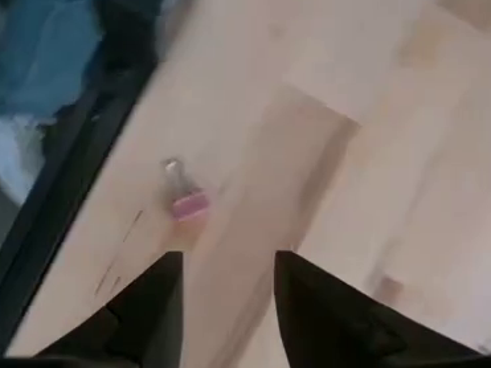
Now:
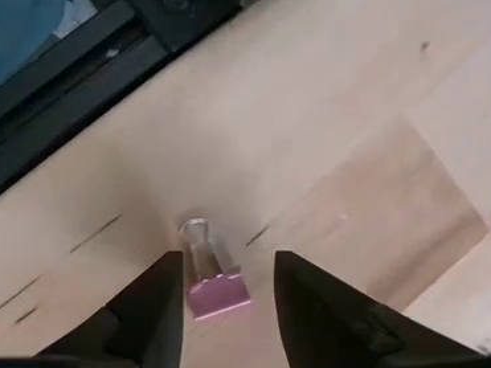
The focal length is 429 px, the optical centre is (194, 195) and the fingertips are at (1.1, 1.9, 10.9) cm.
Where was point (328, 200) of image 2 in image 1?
[256, 149]
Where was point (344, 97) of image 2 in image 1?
[244, 83]
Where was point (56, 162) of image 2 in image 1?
[96, 191]
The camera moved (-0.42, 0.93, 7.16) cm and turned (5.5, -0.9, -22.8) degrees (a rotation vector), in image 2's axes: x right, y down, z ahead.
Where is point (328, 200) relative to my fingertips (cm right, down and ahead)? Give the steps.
Same point in image 1: (256, 149)
Lens distortion: small
With the camera's turn undone = (256, 149) rotated by (-5.5, 0.9, 22.8) degrees = (267, 218)
Parallax in x = 267 − 328 = -61 px
Pixels from centre = 267 − 194 = 73 px
Depth = (focal length × move right − pixels from centre × move ahead) ÷ parallax = (429 × (-0.42) − 73 × 7.16) ÷ (-61) = (-180.18 − 522.68) ÷ (-61) = -702.86 ÷ (-61) = 11.5 cm
Right of the camera = (x − centre x) × depth ÷ focal length = (328 − 194) × 11.5 ÷ 429 = 3.6 cm
Down from the camera = (y − centre y) × depth ÷ focal length = (200 − 195) × 11.5 ÷ 429 = 0.1 cm
From the fingertips = (right, down, depth) − fingertips = (3.6, 0.1, 11.5) − (1.1, 1.9, 10.9) = (2.5, -1.8, 0.6) cm
Would closing now pinch that exact spot? maybe
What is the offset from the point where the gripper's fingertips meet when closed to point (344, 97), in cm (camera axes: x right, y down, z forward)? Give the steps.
Same point in image 1: (244, 83)
Lens distortion: small
With the camera's turn undone = (244, 83) rotated by (-5.5, 0.9, 22.8) degrees = (281, 154)
Parallax in x = 281 − 344 = -63 px
Pixels from centre = 281 − 194 = 87 px
Depth = (focal length × move right − pixels from centre × move ahead) ÷ parallax = (429 × (-0.42) − 87 × 7.16) ÷ (-63) = (-180.18 − 622.92) ÷ (-63) = -803.1 ÷ (-63) = 12.7 cm
Right of the camera = (x − centre x) × depth ÷ focal length = (344 − 194) × 12.7 ÷ 429 = 4.4 cm
Down from the camera = (y − centre y) × depth ÷ focal length = (97 − 195) × 12.7 ÷ 429 = -2.9 cm
From the fingertips = (right, down, depth) − fingertips = (4.4, -2.9, 12.7) − (1.1, 1.9, 10.9) = (3.3, -4.8, 1.8) cm
Would closing now pinch that exact spot? no
